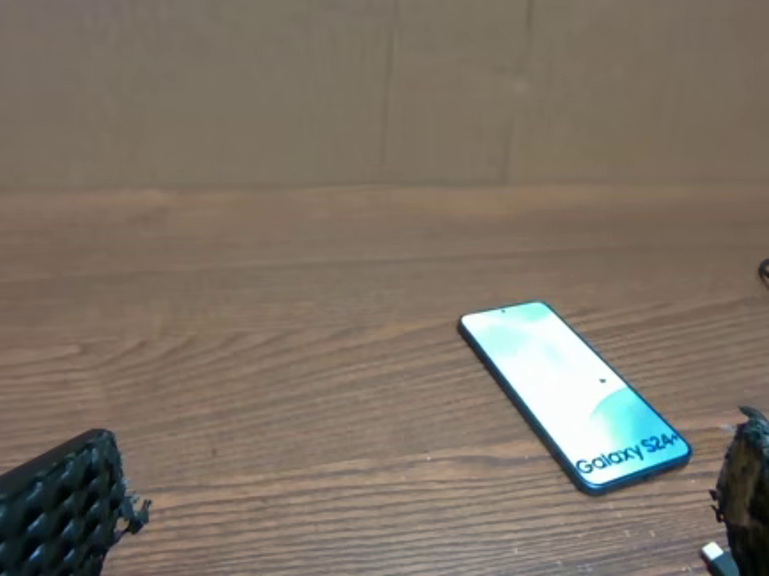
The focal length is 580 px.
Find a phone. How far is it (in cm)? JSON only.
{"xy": [613, 443], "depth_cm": 32.1}
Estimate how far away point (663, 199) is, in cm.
67.0
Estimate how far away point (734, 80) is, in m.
0.685
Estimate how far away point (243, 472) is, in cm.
29.4
